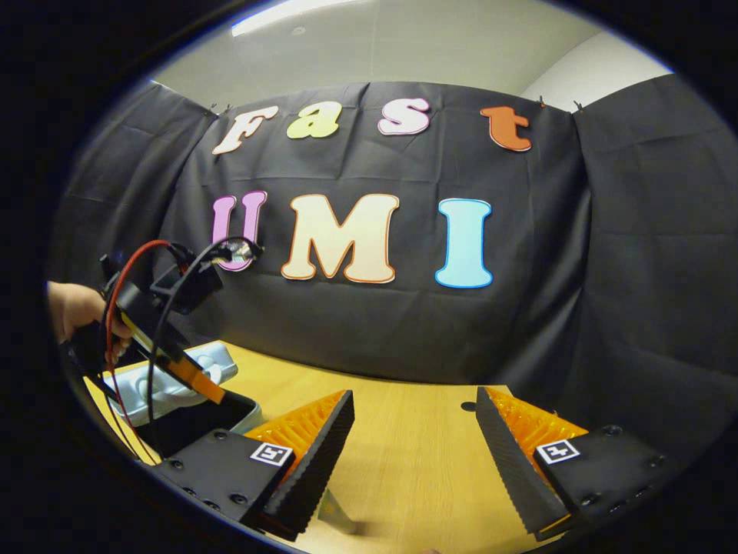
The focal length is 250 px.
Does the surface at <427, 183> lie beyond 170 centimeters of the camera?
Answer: no
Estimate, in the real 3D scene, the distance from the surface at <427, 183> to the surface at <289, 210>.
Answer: 44.6 centimeters
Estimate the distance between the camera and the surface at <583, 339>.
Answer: 56.6 centimeters
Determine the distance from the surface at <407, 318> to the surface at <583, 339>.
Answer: 61.8 centimeters
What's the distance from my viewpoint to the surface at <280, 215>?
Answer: 75.3 centimeters
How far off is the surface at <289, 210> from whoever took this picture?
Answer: 75.0 centimeters
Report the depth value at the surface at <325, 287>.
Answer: 72.5 centimeters
